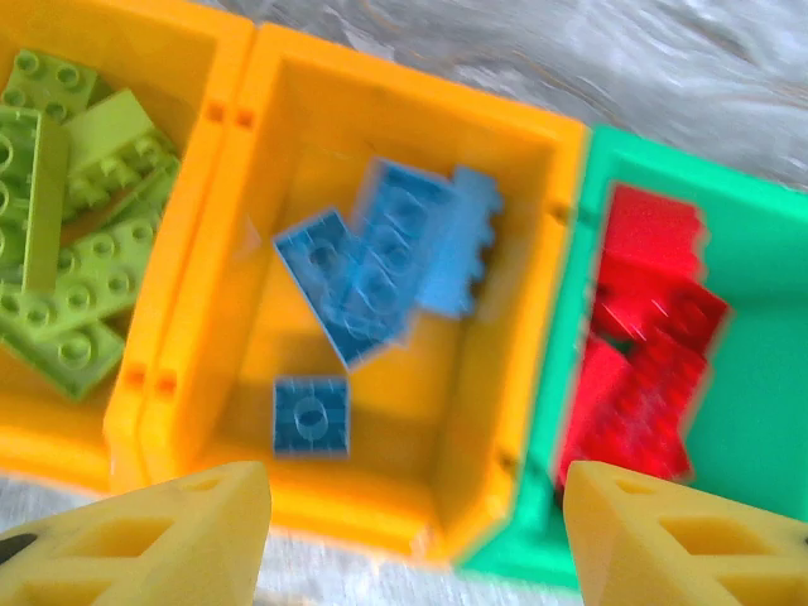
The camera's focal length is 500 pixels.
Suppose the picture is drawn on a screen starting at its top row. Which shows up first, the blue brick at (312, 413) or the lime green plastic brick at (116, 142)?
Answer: The lime green plastic brick.
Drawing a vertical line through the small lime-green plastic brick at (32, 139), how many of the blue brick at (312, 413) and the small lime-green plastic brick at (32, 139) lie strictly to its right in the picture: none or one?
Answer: One.
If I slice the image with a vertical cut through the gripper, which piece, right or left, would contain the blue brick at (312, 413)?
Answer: Left.
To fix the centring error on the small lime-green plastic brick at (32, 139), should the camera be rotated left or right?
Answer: Left.
